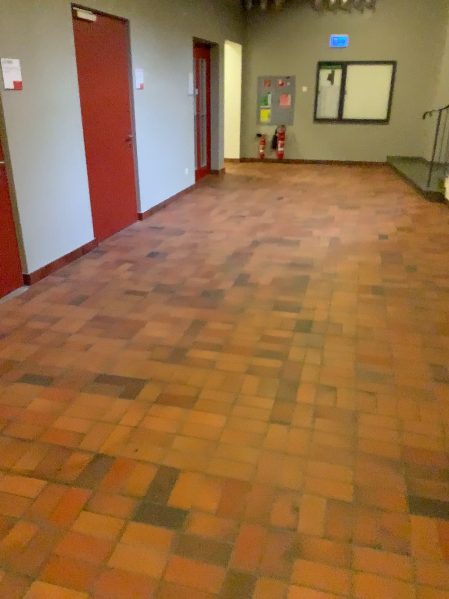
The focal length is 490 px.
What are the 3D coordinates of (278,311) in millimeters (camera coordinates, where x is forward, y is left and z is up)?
(3625, -401, -134)

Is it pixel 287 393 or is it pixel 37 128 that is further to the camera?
pixel 37 128

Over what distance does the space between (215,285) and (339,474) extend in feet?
7.36

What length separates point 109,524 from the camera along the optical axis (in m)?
1.84

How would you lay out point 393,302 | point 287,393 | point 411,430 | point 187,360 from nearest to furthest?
point 411,430
point 287,393
point 187,360
point 393,302

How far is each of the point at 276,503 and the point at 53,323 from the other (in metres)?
2.13

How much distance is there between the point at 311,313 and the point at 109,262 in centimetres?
204

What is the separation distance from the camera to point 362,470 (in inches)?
83.1

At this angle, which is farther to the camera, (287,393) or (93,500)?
(287,393)

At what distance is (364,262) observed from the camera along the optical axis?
4648 mm

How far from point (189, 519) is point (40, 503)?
596mm

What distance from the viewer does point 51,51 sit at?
407cm

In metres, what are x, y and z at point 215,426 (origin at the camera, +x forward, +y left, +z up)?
(2.40, 0.04, -0.64)

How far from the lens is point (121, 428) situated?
93.3 inches

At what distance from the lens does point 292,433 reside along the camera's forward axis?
234 cm

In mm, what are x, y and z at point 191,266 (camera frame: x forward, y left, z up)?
(4512, 290, 239)

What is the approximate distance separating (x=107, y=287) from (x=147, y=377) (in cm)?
145

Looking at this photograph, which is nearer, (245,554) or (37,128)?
(245,554)

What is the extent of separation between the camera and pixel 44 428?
236 centimetres

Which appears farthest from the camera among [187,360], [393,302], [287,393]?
[393,302]

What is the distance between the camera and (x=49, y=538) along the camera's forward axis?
1784mm

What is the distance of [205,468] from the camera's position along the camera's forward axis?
83.7 inches

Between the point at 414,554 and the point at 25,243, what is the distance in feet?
11.3
